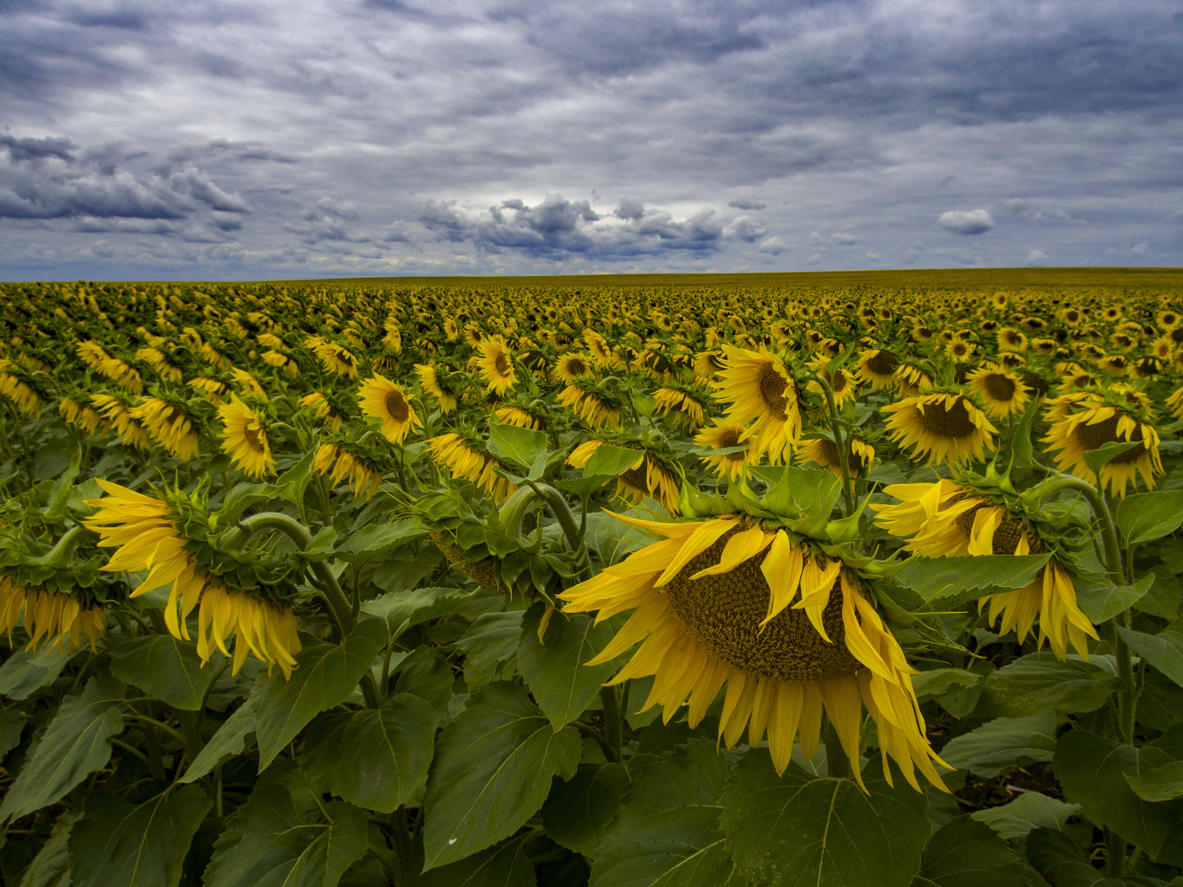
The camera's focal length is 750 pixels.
The brown seed disc at [741, 620] has a depth from the camera of 19.9 in.
Out of the brown seed disc at [741, 620] and the sunflower at [758, 638], the one that is bigger in person is the sunflower.
The real-world length of the drooping sunflower head at [941, 427] comes to approximately 8.9 in.
The distance from the brown seed disc at [741, 620] to the drooping sunflower head at [941, 427] is 44.2 in.
